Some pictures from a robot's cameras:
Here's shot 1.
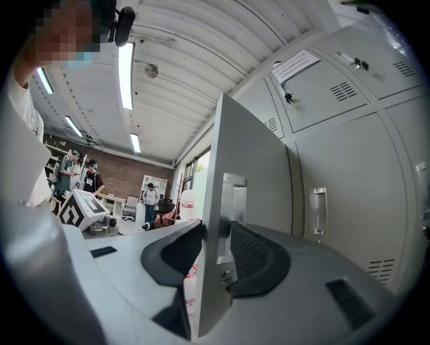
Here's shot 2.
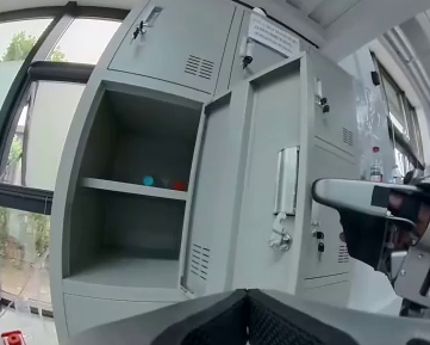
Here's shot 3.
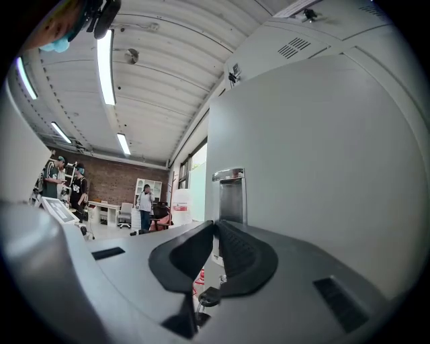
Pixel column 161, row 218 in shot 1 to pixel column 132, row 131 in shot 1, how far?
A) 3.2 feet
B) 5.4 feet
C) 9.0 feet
C

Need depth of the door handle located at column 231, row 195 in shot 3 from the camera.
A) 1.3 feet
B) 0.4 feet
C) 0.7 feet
B

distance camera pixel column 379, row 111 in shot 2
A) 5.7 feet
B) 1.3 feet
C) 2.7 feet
C

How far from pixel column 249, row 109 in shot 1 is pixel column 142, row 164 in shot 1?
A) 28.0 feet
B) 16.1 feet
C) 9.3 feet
B

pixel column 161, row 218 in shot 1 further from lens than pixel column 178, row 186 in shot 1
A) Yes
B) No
B

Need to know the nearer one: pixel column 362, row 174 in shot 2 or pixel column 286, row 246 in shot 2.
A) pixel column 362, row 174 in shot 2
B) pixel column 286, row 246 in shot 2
B

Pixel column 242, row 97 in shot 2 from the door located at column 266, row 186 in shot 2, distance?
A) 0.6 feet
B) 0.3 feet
A

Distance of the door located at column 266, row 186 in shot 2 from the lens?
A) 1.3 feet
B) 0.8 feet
B

